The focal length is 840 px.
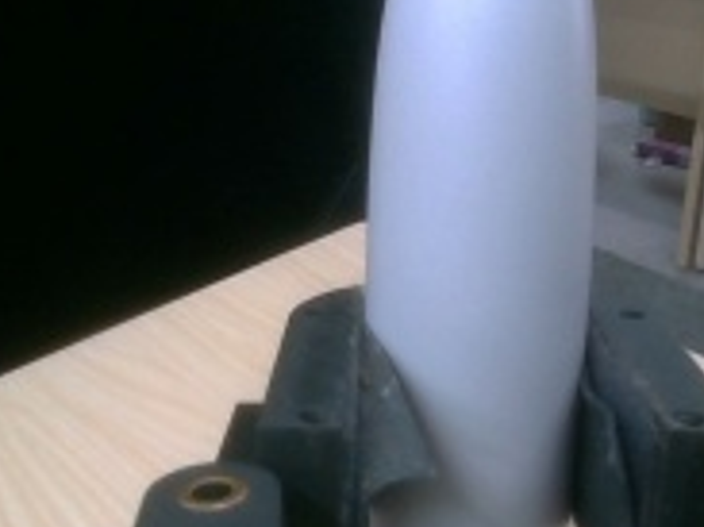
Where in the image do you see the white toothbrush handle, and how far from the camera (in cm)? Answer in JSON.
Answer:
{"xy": [478, 278], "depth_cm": 8.6}

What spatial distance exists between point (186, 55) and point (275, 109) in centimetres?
10.8

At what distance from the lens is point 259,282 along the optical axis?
0.579 metres

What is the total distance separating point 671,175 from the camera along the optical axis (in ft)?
7.989

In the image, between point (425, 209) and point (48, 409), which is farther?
point (48, 409)

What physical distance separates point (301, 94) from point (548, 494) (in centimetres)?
75.7

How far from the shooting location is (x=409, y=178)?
0.294 ft

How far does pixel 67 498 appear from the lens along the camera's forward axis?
16.02 inches

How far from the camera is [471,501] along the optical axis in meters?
0.088

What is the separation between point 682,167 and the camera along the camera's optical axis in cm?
245.6

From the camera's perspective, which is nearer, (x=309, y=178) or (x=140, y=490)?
(x=140, y=490)

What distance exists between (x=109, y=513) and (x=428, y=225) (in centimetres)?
35.3

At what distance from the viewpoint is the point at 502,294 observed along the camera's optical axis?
0.086 metres

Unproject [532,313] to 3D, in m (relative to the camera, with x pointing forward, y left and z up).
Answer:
(0.087, -0.019, -0.005)

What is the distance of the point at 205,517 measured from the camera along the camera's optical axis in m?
0.066

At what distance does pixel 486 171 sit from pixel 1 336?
67.4cm

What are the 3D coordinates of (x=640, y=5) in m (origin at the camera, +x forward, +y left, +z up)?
(1.789, -0.620, 0.552)
